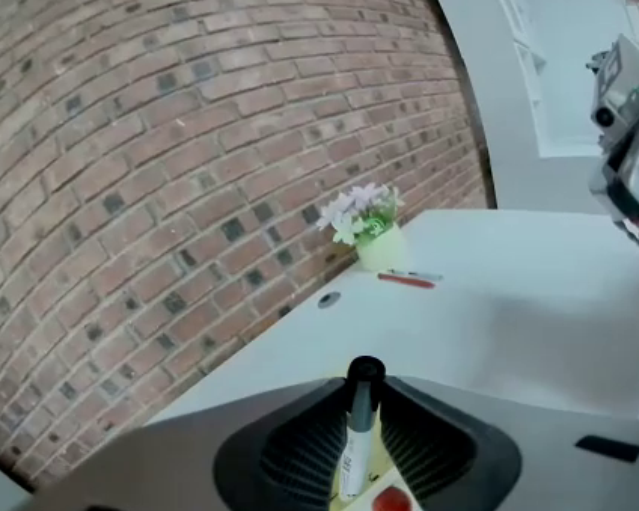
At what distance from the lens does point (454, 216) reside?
1.907ft

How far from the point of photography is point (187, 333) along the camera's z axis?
1.553 feet

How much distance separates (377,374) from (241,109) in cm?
57.1

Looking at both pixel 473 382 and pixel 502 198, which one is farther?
pixel 502 198

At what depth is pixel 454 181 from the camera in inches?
33.42

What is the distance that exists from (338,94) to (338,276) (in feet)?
1.655

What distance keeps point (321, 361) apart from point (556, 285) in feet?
1.301

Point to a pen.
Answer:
(357, 430)

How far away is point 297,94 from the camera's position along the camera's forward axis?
0.515m

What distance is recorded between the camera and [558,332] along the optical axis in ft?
0.572

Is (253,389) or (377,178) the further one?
(377,178)

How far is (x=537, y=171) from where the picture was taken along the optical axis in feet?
2.267

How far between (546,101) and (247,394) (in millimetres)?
1548

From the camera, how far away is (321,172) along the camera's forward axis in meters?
0.575

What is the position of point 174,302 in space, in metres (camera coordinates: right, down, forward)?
(-0.312, 0.095, 0.458)

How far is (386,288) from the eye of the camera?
44.3cm

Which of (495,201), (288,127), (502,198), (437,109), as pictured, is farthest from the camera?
(495,201)

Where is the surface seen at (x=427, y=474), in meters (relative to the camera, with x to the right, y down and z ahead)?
(0.036, 0.083, 0.058)
